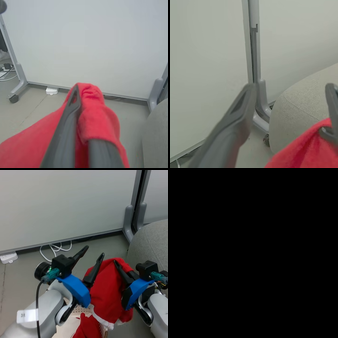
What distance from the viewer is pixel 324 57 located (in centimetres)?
114.1

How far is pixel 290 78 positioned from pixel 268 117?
0.26 metres

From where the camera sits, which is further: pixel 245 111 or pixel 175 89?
pixel 175 89

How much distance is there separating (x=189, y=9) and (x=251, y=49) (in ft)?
0.89

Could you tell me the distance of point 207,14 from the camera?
2.047 ft

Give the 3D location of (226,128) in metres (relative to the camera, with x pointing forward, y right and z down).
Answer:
(0.080, -0.011, 0.019)

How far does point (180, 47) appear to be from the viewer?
0.62 m

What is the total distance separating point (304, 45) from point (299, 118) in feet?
1.95

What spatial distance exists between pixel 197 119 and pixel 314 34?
0.73 m

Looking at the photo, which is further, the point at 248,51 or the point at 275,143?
the point at 248,51

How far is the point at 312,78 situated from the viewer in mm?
618

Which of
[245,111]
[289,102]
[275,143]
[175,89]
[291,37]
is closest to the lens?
[245,111]

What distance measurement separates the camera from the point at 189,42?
627mm

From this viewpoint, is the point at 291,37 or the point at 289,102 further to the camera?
the point at 291,37

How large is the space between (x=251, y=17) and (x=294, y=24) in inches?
10.08

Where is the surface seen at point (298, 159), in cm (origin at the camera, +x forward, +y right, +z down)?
(14.7, 3.7, 6.3)

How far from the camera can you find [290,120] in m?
0.52

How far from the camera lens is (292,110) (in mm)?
520

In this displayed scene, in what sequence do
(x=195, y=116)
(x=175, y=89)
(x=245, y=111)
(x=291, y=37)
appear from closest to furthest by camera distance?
(x=245, y=111), (x=175, y=89), (x=195, y=116), (x=291, y=37)

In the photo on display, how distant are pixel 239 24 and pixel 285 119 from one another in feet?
1.31

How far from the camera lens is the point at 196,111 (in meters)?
0.74

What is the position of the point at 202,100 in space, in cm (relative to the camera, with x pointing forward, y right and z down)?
(73.4, -18.4, 6.0)

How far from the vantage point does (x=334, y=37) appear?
1121 mm
